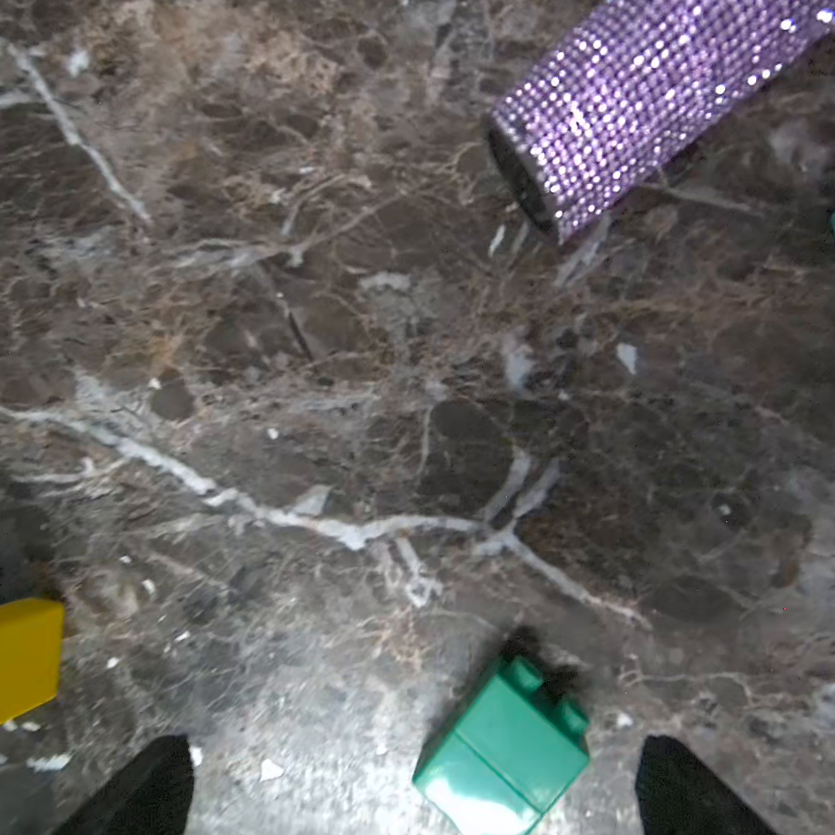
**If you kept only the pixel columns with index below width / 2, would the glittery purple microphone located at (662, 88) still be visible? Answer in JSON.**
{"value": "no"}

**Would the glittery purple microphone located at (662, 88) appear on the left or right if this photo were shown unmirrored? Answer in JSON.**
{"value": "right"}

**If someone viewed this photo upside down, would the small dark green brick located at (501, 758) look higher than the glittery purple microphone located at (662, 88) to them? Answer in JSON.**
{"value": "yes"}

